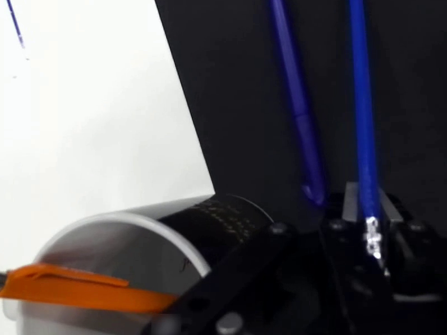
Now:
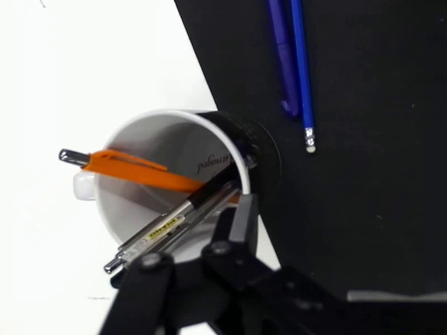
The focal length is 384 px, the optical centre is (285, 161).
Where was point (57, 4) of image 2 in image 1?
[42, 57]
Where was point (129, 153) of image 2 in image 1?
[73, 265]
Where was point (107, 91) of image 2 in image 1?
[87, 159]
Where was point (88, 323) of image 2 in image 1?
out of view
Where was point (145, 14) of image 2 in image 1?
[139, 72]
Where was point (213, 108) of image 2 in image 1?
[210, 192]
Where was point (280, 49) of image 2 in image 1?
[297, 121]
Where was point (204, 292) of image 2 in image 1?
on the gripper
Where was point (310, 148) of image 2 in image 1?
hidden
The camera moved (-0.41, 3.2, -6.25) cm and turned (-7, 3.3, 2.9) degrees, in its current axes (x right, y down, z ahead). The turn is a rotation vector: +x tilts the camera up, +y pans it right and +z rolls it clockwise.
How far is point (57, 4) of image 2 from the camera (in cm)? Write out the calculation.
In image 1: (42, 57)
Lens distortion: small
Without the rotation = (42, 57) rotated by (7, -3.3, -2.9) degrees = (-8, 13)
Parallax in x = -8 − 57 = -65 px
Pixels from centre = -8 − 285 = -293 px
Depth = (focal length × move right − pixels from centre × move ahead) ÷ parallax = (384 × (-0.41) − (-293) × (-6.25)) ÷ (-65) = (-157.44 − 1831.25) ÷ (-65) = -1988.69 ÷ (-65) = 30.6 cm
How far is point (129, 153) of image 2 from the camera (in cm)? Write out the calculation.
In image 1: (73, 265)
Lens distortion: small
Without the rotation = (73, 265) rotated by (7, -3.3, -2.9) degrees = (54, 230)
Parallax in y = 230 − 153 = 77 px
Pixels from centre = 230 − 161 = 69 px
Depth = (focal length × move down − pixels from centre × move ahead) ÷ parallax = (384 × 3.2 − 69 × (-6.25)) ÷ 77 = (1228.8 − (-431.25)) ÷ 77 = 1660.05 ÷ 77 = 21.6 cm
